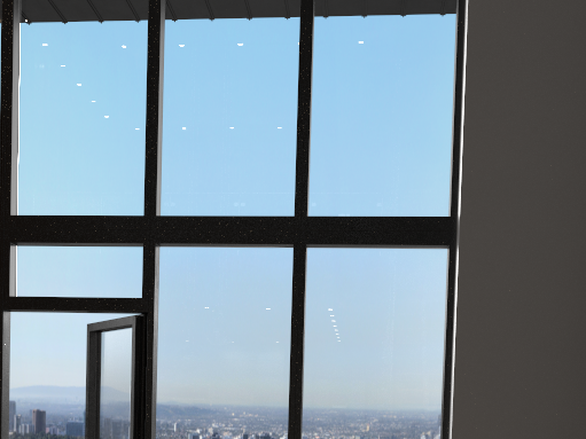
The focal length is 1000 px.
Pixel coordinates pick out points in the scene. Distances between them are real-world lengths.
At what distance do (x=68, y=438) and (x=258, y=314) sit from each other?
729 inches

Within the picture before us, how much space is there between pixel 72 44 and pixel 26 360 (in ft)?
60.3

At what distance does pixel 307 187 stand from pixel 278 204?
214mm

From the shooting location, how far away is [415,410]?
222 inches

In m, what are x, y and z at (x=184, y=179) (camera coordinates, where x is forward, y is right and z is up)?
(5.97, -0.63, 0.22)

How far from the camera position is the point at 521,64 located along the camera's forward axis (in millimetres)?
5674

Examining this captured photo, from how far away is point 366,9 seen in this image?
19.9 feet

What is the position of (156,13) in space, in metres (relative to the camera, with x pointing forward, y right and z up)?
(6.04, -0.77, 1.13)

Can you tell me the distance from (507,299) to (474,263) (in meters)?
0.26

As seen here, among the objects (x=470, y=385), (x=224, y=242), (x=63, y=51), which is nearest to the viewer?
(x=470, y=385)

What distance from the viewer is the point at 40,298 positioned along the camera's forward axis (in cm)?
579

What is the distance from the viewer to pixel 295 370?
5.61 meters

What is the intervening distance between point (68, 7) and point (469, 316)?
293 cm

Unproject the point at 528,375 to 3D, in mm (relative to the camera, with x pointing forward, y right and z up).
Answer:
(5366, 1251, -818)

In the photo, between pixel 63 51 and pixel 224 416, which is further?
pixel 63 51

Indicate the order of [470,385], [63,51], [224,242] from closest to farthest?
[470,385] < [224,242] < [63,51]

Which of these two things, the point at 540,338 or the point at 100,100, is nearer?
the point at 540,338

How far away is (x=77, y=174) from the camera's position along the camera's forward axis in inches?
237

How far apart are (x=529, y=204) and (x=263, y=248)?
147 centimetres

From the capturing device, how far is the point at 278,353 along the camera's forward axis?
574 cm

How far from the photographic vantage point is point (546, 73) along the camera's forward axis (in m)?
5.66

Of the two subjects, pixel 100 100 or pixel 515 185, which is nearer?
pixel 515 185

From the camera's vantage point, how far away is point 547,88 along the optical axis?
5.64 m
